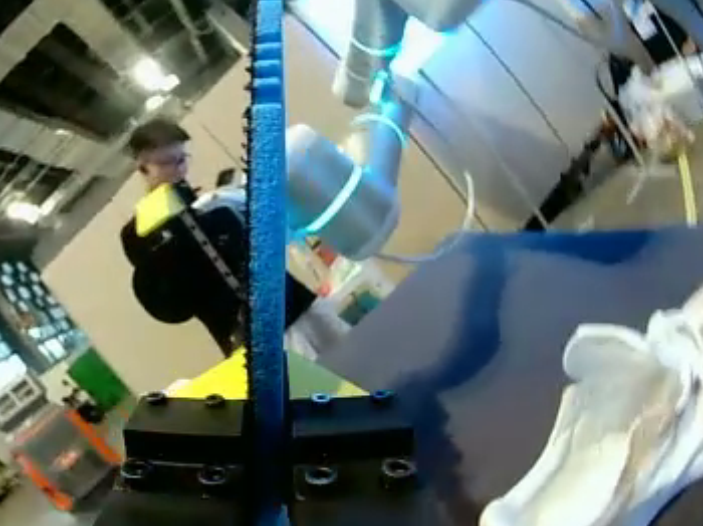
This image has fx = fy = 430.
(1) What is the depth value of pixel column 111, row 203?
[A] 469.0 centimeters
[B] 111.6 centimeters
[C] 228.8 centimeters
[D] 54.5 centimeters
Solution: [C]
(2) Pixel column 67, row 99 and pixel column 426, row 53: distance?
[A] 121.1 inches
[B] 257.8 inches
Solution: [B]
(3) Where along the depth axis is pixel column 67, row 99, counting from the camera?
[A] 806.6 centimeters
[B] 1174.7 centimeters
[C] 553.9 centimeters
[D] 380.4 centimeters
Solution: [C]
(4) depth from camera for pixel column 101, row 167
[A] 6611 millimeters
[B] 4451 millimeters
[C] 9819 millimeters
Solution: [A]
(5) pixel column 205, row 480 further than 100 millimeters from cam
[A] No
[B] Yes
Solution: [A]
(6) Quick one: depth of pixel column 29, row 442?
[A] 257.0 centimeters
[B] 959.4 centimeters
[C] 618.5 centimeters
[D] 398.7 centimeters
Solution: [A]
